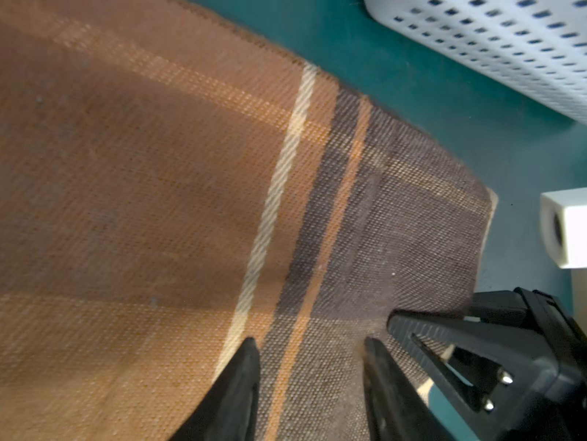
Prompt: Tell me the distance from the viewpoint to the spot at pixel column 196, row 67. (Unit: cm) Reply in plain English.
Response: 10.0 centimetres, roughly.

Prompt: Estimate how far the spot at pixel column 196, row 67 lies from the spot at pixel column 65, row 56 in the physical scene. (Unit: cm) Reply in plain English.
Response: About 4.1 centimetres apart.

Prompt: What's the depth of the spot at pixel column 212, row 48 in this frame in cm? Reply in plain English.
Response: Maybe 10.1 centimetres.

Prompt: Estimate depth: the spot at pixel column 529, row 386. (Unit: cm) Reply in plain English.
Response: Depth: 11.1 centimetres.

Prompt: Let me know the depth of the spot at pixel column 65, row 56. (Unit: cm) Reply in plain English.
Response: 9.1 centimetres from the camera.

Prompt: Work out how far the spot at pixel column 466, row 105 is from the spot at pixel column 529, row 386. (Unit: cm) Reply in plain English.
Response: roughly 16.9 centimetres

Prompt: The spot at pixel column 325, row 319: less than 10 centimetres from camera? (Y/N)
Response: N.

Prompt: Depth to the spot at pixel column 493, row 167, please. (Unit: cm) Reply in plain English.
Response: The camera is 19.0 centimetres from the spot at pixel column 493, row 167.

